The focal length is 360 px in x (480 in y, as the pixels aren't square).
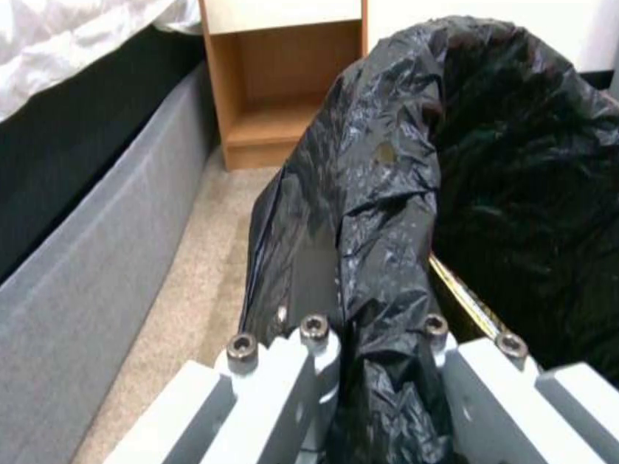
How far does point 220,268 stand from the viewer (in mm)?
736

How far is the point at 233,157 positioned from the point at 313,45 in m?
0.397

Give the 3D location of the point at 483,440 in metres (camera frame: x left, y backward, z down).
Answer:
(-0.037, -0.074, 0.033)

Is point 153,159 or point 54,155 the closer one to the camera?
point 54,155

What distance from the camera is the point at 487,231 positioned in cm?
21.5

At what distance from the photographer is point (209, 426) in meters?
0.076

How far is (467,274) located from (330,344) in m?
0.169

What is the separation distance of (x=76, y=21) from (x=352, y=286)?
551mm

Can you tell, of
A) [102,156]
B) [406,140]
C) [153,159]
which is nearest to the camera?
[406,140]

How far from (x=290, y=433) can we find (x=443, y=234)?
166 millimetres

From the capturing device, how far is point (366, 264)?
0.099 meters

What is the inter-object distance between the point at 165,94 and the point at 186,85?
9.9 cm

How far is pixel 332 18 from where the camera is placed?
0.863m

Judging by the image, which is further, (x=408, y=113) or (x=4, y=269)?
(x=4, y=269)

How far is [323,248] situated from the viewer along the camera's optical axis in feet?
0.368

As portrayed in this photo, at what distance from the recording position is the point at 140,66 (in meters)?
0.748

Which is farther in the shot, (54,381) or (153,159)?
(153,159)

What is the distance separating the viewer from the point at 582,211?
19.8 cm

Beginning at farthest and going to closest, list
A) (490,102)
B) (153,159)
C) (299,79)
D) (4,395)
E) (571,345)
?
1. (299,79)
2. (153,159)
3. (4,395)
4. (571,345)
5. (490,102)

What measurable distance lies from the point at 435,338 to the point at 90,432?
573 mm

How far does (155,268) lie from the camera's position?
2.262 feet

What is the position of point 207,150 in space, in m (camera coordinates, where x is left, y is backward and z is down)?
(0.298, -1.072, -0.180)

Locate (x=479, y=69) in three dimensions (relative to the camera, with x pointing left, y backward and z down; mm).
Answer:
(-72, -154, -52)
